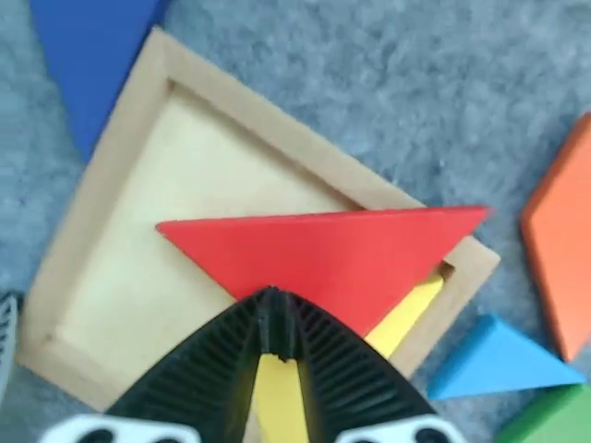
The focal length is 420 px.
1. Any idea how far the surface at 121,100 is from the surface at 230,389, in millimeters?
87 mm
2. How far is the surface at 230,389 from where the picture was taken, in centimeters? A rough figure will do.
8 cm
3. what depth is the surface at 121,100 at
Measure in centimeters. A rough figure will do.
12 cm
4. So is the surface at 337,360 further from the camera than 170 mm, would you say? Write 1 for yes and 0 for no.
0
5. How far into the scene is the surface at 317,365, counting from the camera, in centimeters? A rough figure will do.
9 cm
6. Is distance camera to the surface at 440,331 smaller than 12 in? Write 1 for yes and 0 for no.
1
